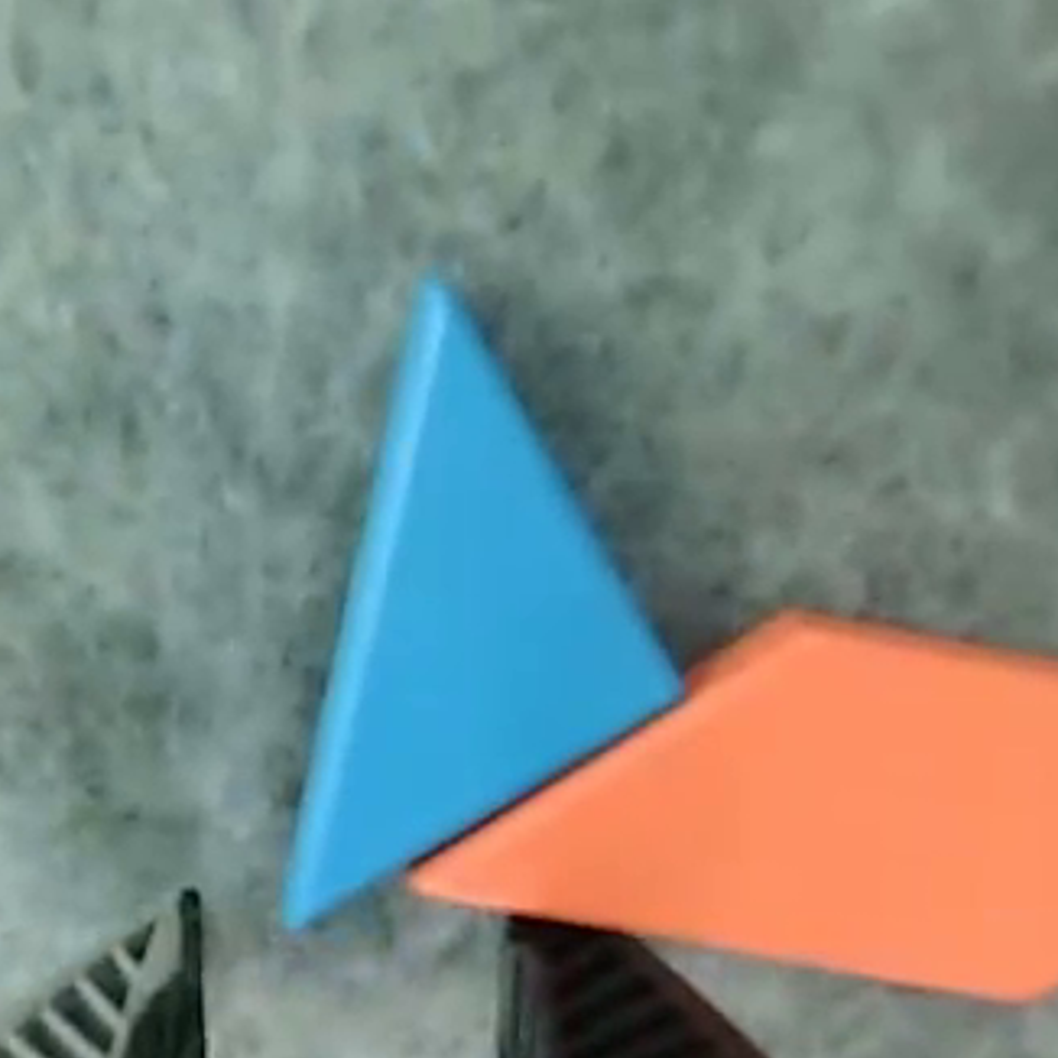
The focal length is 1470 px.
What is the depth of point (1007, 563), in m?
0.115
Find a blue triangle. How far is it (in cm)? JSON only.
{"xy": [501, 653], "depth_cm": 11.1}
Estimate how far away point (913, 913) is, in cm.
11.9
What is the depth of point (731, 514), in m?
0.113
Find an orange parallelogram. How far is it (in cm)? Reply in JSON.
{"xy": [890, 803], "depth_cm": 11.5}
